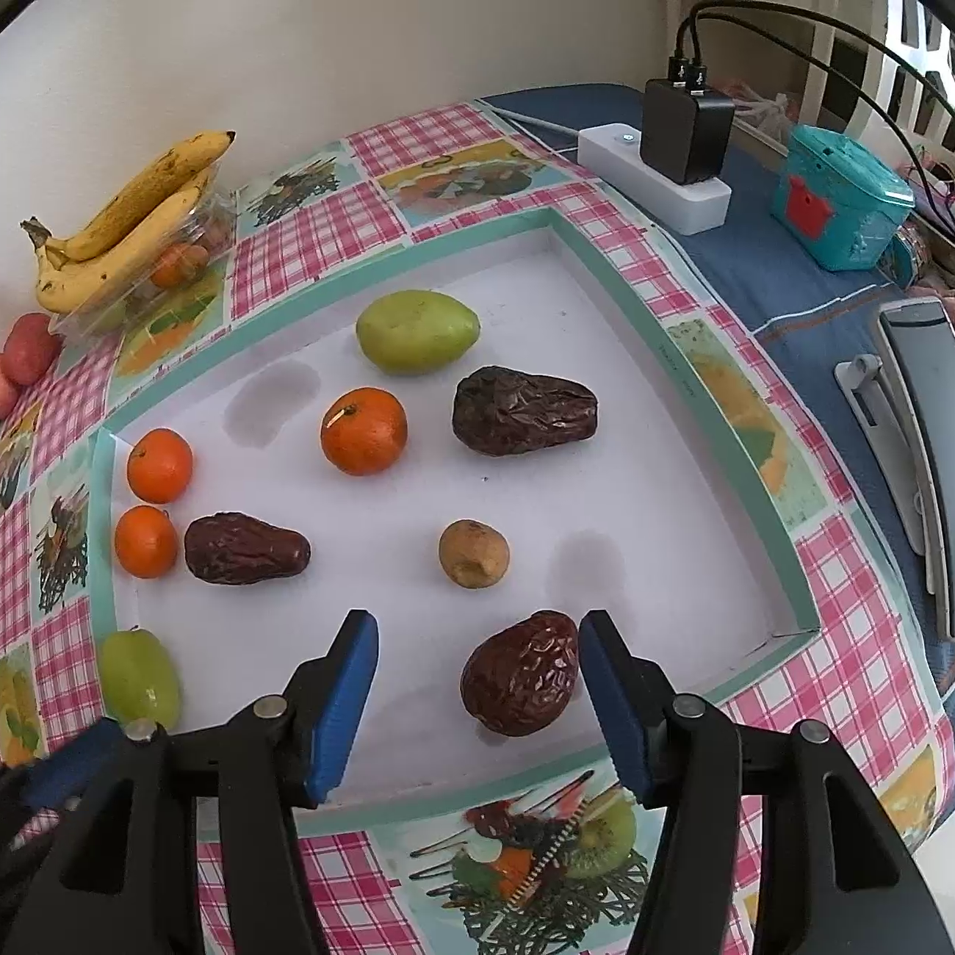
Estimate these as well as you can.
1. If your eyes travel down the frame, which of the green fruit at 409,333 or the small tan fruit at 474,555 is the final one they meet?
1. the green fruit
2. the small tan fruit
2.
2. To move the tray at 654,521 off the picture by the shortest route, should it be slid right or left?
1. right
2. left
1.
